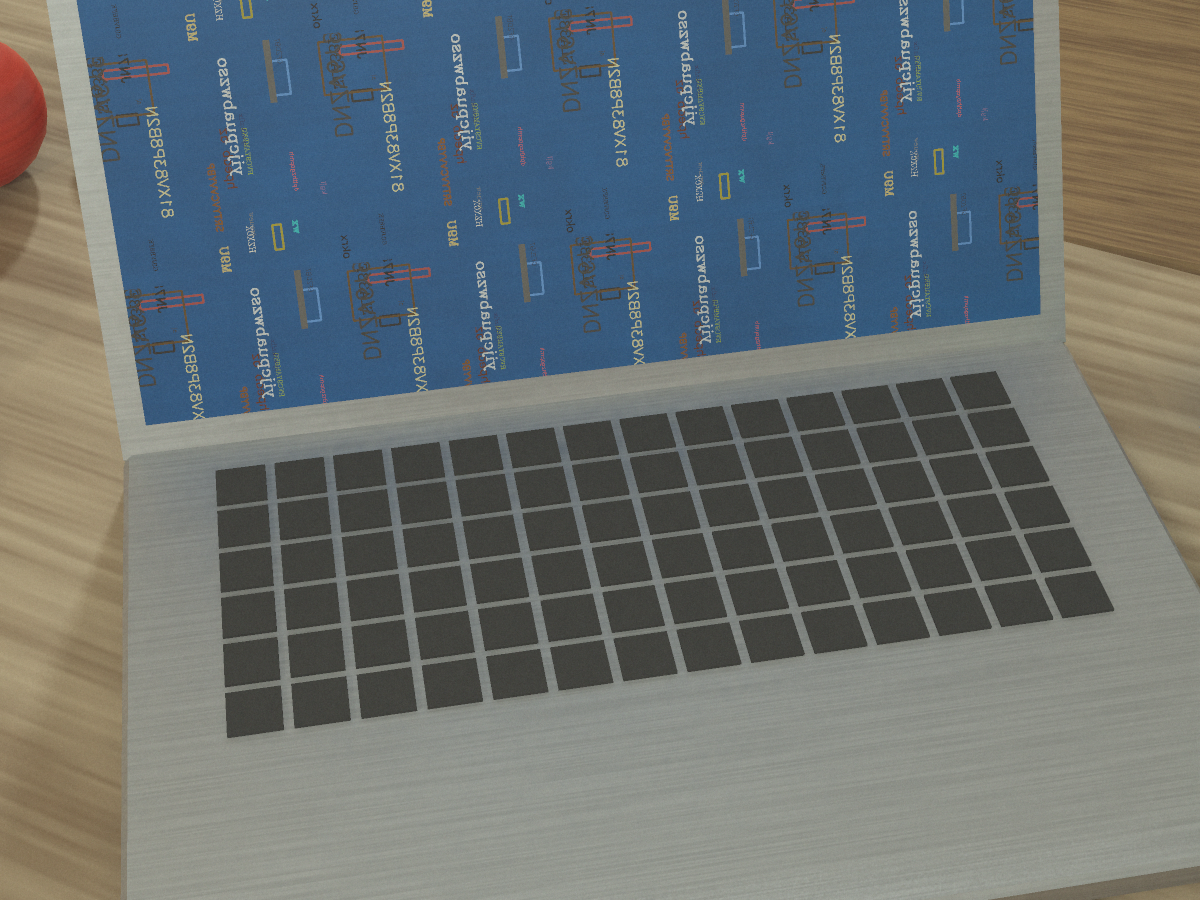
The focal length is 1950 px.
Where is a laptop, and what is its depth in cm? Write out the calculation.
Location: (617, 458)
Endpoints: (121, 449), (1123, 449)
Size in the image = 1123 - 121 = 1002 px
Real size ≈ 32.7 cm
Depth = focal length × real size / size in the image = 1950 × 32.7 / 1002 = 63.6 cm
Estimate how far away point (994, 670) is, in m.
0.57
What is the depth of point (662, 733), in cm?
55.0
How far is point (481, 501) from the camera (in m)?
0.62
